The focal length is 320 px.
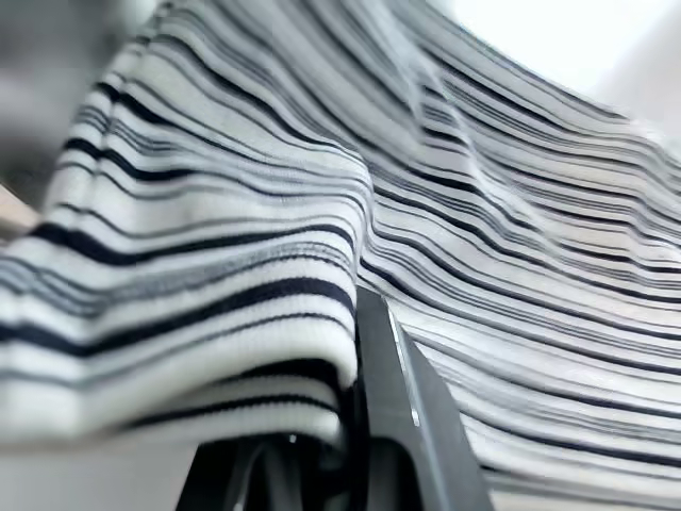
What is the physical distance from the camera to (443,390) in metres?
0.059

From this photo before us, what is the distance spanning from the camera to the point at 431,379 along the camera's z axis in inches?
2.35

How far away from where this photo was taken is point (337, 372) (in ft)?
0.192

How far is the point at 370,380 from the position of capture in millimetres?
57
